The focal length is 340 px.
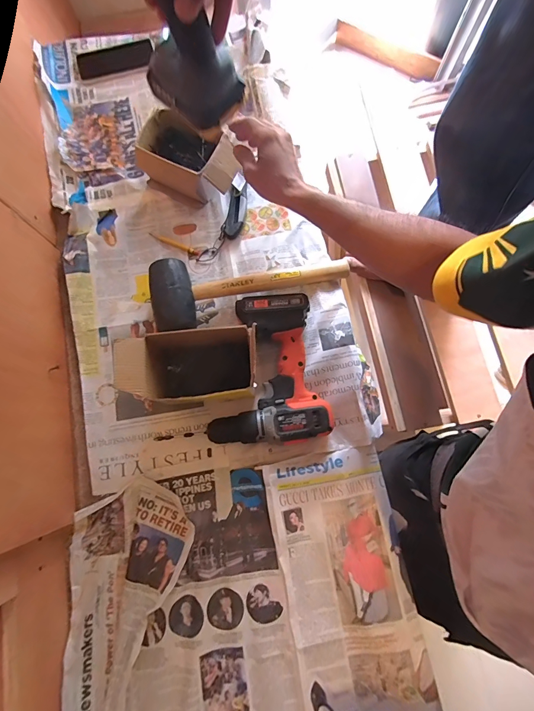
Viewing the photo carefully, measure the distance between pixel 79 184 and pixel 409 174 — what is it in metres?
1.382

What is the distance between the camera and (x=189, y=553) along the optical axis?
0.504 meters

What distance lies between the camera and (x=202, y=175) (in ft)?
1.887

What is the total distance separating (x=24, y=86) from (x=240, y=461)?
786 mm

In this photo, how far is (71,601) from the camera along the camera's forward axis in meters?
0.492

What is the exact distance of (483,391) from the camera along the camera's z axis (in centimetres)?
74.7

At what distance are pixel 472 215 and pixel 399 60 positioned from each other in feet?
5.383

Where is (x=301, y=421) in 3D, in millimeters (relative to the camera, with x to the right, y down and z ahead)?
(50, 96, 501)

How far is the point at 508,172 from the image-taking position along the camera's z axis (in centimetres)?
44.9

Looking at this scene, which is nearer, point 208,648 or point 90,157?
point 208,648

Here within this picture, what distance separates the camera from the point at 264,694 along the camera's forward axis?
0.462 meters

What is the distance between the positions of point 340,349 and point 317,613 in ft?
1.257

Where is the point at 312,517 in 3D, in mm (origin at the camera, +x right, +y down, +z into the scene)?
(68, 239, 508)

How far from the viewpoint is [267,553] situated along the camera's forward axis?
0.503m

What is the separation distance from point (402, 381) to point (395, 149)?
1341 millimetres

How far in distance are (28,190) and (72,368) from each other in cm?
30.4

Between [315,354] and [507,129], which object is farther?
[315,354]

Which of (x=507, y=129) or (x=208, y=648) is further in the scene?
(x=208, y=648)

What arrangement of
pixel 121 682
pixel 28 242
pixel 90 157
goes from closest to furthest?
1. pixel 121 682
2. pixel 28 242
3. pixel 90 157

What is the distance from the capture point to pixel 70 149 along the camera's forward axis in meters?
0.652

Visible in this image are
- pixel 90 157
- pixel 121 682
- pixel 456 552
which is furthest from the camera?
pixel 90 157

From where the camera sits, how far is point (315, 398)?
51.4 cm

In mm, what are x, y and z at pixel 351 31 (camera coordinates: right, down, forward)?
(403, -1541, 1631)
